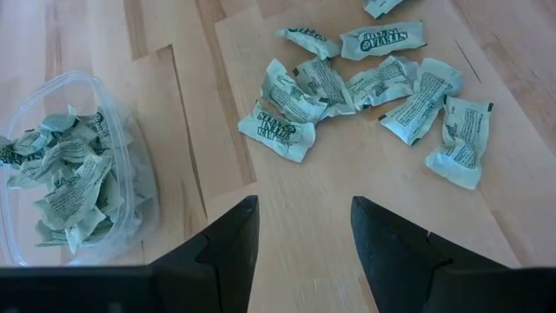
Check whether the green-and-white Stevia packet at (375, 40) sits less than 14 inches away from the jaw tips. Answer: Yes.
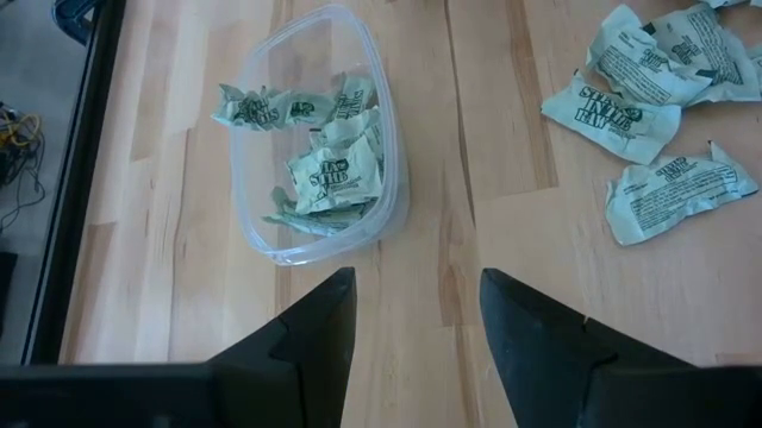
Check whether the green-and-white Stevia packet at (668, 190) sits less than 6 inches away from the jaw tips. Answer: Yes.
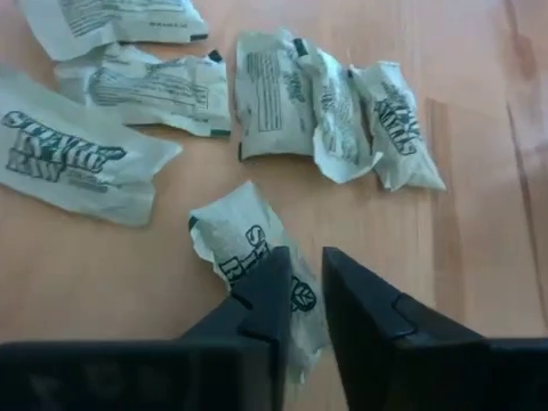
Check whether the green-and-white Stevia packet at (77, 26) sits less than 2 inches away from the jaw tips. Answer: No.
